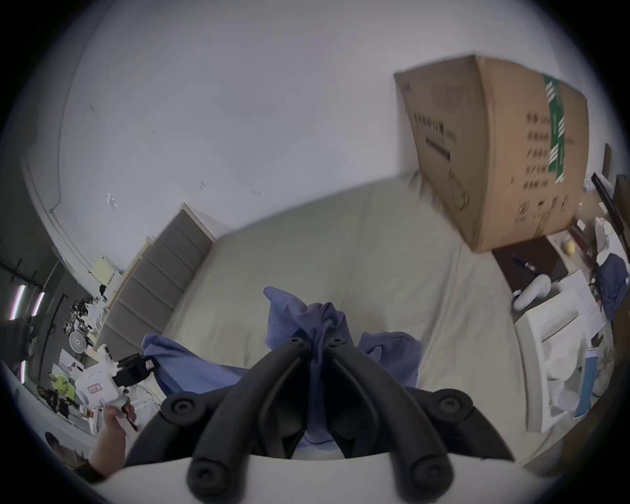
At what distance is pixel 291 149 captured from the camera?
0.865 metres

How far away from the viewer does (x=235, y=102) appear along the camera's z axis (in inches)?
26.86

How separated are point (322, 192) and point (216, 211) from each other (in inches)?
30.64

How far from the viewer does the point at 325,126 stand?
0.763 m

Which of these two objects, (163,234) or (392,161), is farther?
(163,234)

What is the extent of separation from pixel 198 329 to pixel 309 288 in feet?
1.867

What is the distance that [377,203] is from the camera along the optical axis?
75.9cm

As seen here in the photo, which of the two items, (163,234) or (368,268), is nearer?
(368,268)

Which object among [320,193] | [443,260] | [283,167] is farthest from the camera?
[320,193]

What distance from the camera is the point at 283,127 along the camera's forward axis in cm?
78.3

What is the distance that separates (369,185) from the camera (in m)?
0.899

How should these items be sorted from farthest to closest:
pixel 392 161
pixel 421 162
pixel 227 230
1. pixel 227 230
2. pixel 392 161
3. pixel 421 162

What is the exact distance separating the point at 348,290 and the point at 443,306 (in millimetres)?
269

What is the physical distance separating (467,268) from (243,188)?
116.9cm

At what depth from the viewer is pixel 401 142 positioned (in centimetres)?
75.6

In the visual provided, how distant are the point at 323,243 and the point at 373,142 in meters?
0.565

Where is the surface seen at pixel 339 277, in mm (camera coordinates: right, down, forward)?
(77, 80, 579)

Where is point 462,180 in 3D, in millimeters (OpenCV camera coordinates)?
(415, -200, 390)

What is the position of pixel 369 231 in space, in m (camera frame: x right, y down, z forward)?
(0.201, -0.075, 0.663)

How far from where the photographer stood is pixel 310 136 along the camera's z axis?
2.640 feet

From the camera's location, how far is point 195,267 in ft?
3.807

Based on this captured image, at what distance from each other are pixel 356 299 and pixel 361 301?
0.058ft

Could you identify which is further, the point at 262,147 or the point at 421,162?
the point at 262,147
